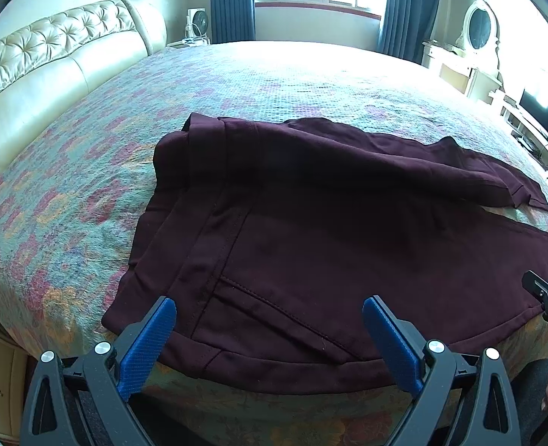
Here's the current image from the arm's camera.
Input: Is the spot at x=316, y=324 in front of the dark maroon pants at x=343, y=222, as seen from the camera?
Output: yes
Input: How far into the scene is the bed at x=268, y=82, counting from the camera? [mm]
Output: 571 millimetres
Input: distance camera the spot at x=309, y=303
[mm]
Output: 193 millimetres
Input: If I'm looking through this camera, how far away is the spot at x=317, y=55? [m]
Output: 0.858 metres
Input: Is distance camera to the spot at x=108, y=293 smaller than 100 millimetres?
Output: no
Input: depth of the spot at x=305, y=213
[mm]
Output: 252 millimetres
